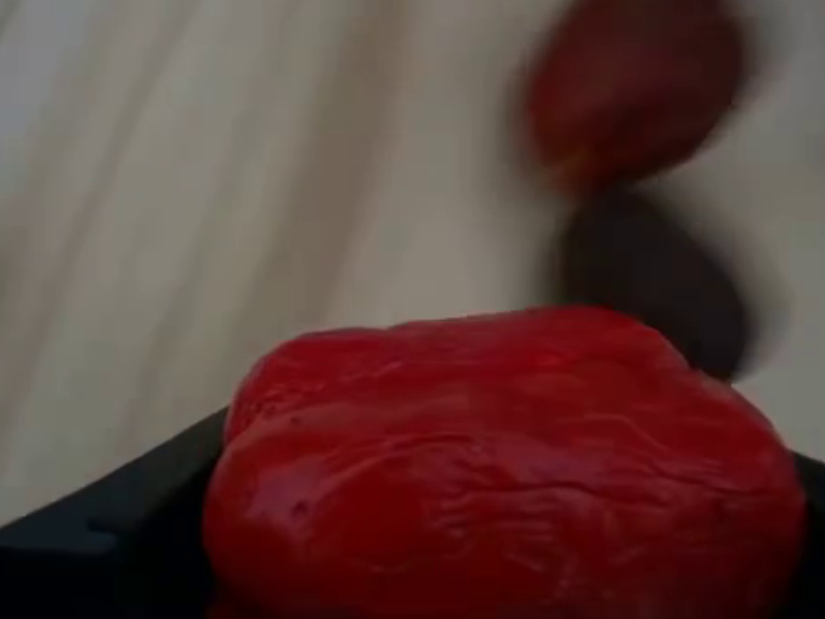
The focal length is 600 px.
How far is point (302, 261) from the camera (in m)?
0.220
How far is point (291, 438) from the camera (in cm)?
6.4
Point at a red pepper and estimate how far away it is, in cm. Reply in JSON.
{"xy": [500, 483], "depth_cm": 5.8}
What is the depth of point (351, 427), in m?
0.064
